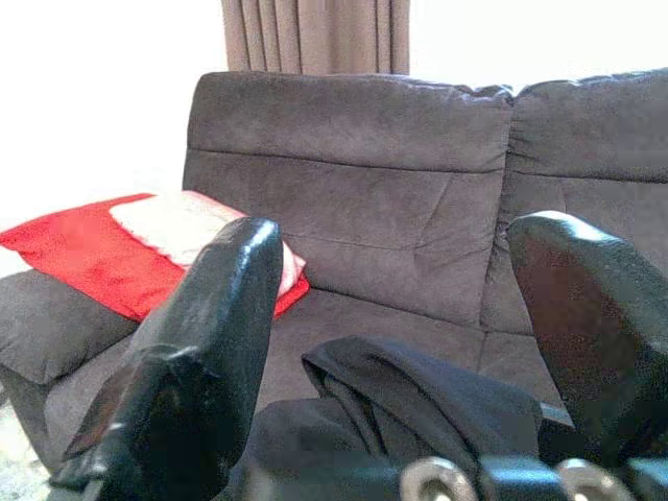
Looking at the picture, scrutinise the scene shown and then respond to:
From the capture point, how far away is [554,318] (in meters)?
0.082

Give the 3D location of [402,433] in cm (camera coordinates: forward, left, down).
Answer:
(23.5, -3.8, 10.6)

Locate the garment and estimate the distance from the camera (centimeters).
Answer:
(416, 402), 24.7 centimeters

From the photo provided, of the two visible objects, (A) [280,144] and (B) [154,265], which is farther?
(A) [280,144]

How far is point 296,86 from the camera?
1.062 metres

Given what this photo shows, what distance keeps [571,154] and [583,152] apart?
21 mm

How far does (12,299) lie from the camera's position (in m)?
0.816

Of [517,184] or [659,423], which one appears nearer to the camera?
[659,423]

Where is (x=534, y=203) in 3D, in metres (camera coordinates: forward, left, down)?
(0.845, -0.403, -0.084)

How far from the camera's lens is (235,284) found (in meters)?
0.067

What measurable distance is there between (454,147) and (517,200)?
0.171m

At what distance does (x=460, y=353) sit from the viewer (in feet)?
2.588

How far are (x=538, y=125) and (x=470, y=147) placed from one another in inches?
5.44

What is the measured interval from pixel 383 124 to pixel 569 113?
37.5 centimetres

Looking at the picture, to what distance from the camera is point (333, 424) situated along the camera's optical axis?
23.9cm

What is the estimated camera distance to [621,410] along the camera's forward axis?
64mm

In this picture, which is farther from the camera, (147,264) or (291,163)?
(291,163)

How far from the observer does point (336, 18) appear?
3.998 feet
